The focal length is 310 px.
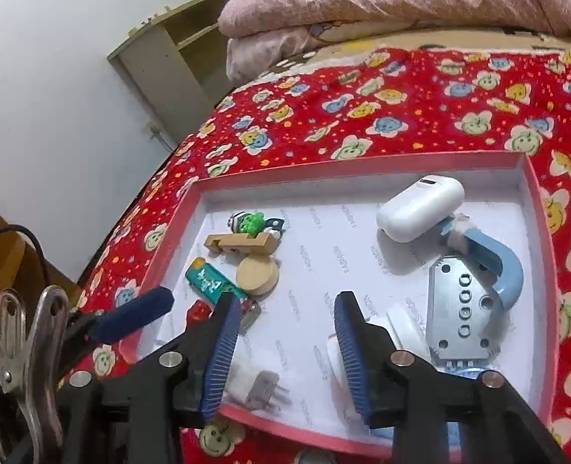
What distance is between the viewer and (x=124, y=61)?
3.837ft

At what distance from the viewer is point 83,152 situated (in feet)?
3.701

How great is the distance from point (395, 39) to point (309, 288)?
0.523m

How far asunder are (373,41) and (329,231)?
485 mm

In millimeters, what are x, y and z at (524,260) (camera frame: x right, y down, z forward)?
(144, 19, 146)

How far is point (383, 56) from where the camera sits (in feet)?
1.224

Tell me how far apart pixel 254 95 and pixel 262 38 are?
297 mm

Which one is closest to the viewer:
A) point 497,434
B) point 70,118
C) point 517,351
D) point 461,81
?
point 497,434

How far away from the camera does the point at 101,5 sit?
39.71 inches

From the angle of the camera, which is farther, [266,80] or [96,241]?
[96,241]

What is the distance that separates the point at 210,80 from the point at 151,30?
0.589 m

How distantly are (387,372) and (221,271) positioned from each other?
0.636ft

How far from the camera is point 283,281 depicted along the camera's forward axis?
0.715 ft

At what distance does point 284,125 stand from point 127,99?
130.1cm

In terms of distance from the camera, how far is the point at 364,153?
25.9cm

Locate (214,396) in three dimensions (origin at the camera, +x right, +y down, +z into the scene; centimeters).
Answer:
(-1.9, 4.5, 7.5)

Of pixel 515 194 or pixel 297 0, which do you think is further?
pixel 297 0

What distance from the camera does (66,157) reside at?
1.059 m

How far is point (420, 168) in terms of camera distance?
19.1 cm

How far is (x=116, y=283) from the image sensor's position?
0.307m

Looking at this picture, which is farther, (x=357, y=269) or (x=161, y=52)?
(x=161, y=52)

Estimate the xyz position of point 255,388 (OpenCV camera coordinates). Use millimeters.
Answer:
(-17, 89, 160)

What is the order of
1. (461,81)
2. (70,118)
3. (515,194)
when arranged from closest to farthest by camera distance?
(515,194) → (461,81) → (70,118)
